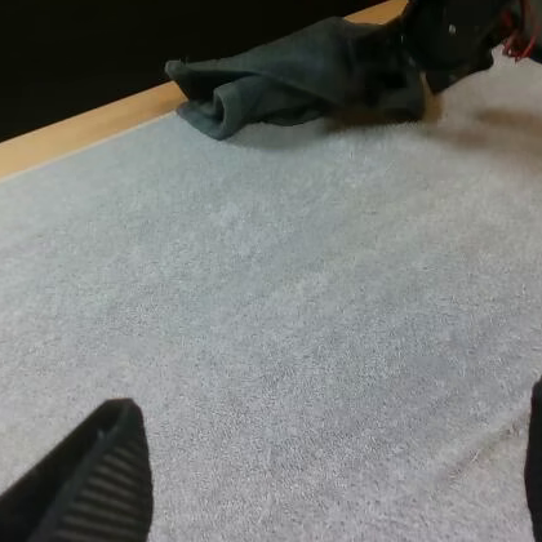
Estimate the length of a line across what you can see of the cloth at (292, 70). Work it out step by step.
Actual size ≈ 7.8 cm
Opposite edges: (289, 36), (298, 123)
Size in the image = sqrt((298 - 289)^2 + (123 - 36)^2) = 87 px
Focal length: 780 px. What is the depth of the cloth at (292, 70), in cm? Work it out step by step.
Depth = focal length * actual size / size in the image = 780 * 7.8 / 87 = 69.9 cm
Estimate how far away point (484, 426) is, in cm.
48.9
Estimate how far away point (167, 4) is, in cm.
81.6
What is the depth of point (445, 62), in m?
0.611
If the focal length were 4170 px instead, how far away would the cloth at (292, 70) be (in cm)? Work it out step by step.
Depth = focal length * actual size / size in the image = 4170 * 7.8 / 87 = 373.9 cm
